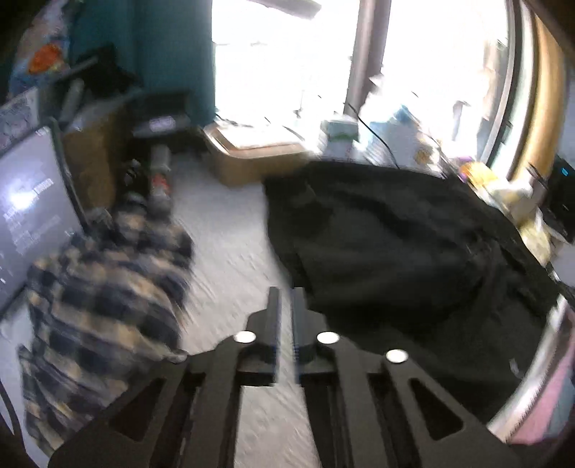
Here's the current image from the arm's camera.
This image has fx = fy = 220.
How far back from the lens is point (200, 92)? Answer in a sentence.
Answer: Point (200, 92) sits 0.302m from the camera.
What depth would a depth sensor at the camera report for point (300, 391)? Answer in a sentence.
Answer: The depth at point (300, 391) is 0.138m.
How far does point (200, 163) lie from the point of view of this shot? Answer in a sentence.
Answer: The camera is separated from point (200, 163) by 0.366m.
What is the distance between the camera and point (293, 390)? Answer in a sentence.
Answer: The distance from the camera to point (293, 390) is 0.138m.
